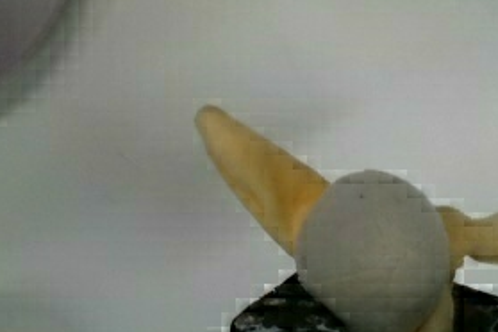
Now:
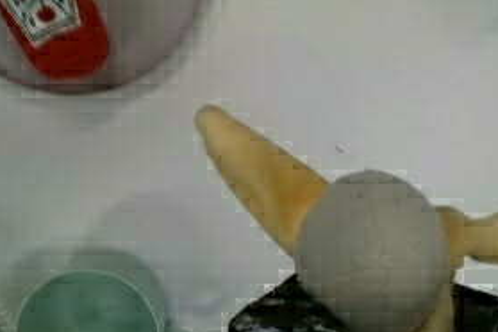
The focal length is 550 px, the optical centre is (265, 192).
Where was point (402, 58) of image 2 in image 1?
out of view
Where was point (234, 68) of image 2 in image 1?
out of view
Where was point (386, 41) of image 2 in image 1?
out of view
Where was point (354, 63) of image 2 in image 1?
out of view
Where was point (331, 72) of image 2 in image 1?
out of view
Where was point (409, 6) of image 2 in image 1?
out of view
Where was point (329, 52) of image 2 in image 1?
out of view
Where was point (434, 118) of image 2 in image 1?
out of view
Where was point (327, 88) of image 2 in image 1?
out of view
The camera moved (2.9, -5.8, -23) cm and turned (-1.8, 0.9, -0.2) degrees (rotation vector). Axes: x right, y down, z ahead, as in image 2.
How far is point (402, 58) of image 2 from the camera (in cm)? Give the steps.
Match in image 1: out of view, so can't triangulate
Depth ~ 54.1 cm
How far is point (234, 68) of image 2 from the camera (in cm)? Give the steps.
Match in image 1: out of view, so can't triangulate
Depth ~ 54.1 cm
